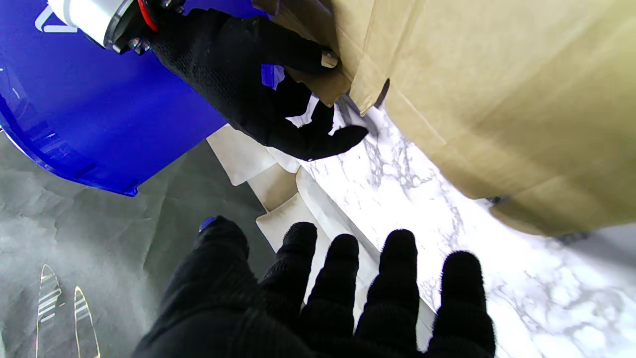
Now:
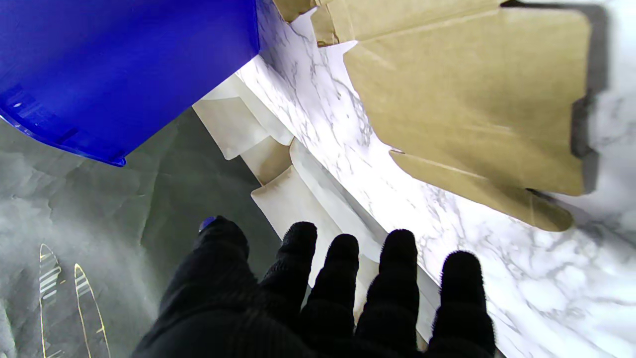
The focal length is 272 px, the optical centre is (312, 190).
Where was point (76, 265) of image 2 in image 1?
[77, 288]
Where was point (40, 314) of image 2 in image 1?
[36, 338]
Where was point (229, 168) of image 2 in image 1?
[236, 195]
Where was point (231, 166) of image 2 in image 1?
[238, 193]
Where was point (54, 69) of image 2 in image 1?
[80, 108]
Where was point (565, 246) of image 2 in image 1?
[583, 306]
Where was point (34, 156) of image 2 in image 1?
[44, 176]
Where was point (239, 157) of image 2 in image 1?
[246, 183]
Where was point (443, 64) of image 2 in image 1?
[458, 125]
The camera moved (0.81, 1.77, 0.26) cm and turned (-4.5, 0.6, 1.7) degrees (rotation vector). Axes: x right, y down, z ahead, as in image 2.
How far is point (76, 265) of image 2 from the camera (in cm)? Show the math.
Same point in image 1: (77, 288)
Lens distortion: small
Corrected for the turn = (77, 288) rotated by (4.5, -0.6, -1.7) degrees = (81, 272)
Disparity in y = 272 − 265 = 7 px, too small to triangulate
Depth by eye ≈ 66.2 cm
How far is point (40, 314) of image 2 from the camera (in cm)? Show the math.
Same point in image 1: (36, 338)
Lens distortion: too large to triangulate
Depth by eye ≈ 61.9 cm
